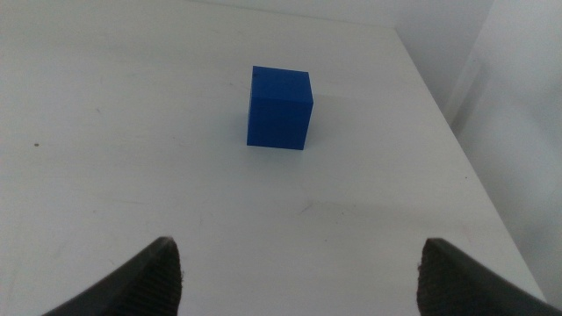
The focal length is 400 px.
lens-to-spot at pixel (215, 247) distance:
257 mm
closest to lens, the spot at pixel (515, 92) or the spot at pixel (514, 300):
The spot at pixel (514, 300)
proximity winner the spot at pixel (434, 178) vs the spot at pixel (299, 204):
The spot at pixel (299, 204)
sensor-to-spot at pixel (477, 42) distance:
640 mm
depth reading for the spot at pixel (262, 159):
330 mm
